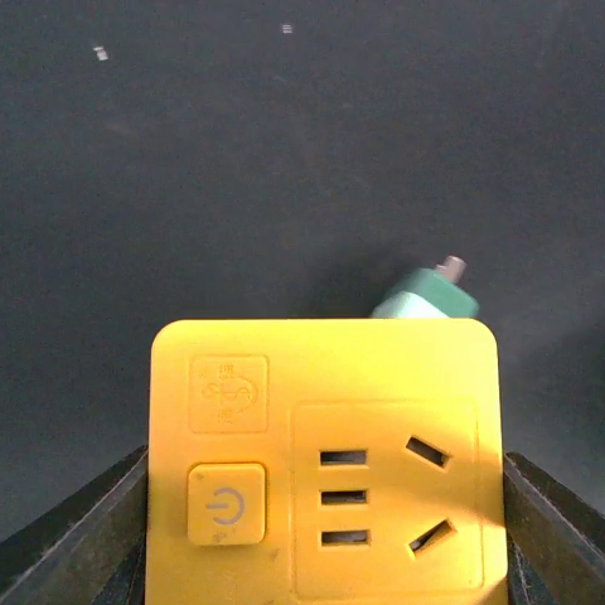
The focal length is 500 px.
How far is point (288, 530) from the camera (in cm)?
8.1
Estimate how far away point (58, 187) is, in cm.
19.6
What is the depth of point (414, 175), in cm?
23.5
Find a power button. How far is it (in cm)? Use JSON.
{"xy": [224, 492], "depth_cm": 8.1}
